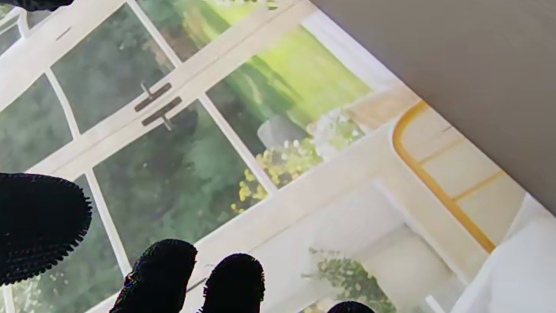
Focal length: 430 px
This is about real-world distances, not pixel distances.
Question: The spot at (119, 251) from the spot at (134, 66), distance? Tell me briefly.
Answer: It's about 320 millimeters.

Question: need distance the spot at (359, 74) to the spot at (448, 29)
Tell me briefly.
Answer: About 184 millimeters, straight-line.

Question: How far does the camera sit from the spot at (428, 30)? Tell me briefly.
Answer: Around 453 millimeters.

